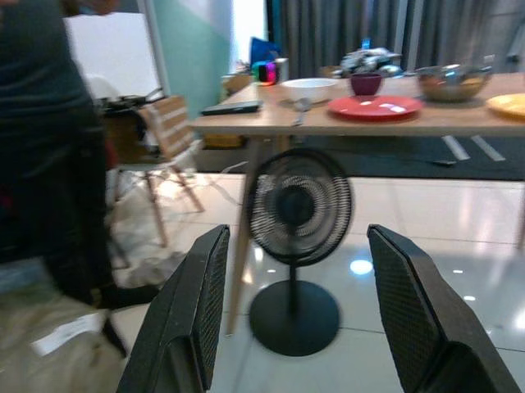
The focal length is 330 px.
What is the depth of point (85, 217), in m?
0.954
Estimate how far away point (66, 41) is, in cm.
78.3
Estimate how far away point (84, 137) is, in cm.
86.2
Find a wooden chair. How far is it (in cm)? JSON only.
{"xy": [168, 130], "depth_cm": 136.5}
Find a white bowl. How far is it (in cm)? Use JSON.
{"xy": [310, 89], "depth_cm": 83.4}
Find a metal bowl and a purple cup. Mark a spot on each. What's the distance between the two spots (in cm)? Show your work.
Metal bowl: pixel (448, 83), depth ≈ 77.7 cm
Purple cup: pixel (366, 84), depth ≈ 83.2 cm
Offset across the image ≈ 17.6 cm
Depth offset = 83.2 - 77.7 = 5.5 cm
Distance = √(offset across the image² + depth offset²) = √(17.6² + 5.5²) = 18.4 cm
